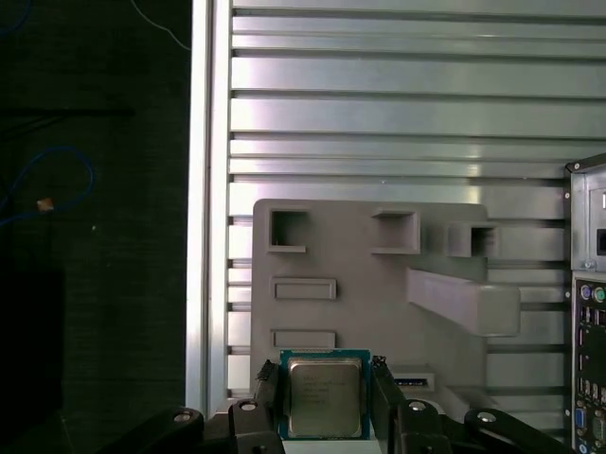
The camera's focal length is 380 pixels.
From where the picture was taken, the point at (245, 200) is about 14 inches away.
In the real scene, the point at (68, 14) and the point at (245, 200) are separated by 51 inches, point to point.
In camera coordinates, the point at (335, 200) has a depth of 14 inches.
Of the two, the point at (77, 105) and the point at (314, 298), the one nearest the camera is the point at (314, 298).
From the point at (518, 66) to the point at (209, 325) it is 15 inches.
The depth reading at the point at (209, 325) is 14 inches.
